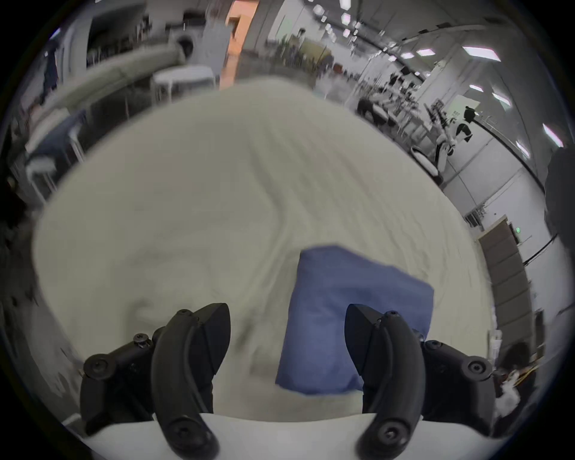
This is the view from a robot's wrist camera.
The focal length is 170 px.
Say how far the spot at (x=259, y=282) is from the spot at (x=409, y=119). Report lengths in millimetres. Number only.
4732

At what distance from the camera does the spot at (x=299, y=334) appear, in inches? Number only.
6.3

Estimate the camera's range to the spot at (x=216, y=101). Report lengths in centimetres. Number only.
34.2

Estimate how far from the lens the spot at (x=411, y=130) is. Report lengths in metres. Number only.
2.747

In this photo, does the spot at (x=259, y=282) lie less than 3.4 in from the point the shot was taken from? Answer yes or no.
No

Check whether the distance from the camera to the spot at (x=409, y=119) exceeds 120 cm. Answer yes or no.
Yes

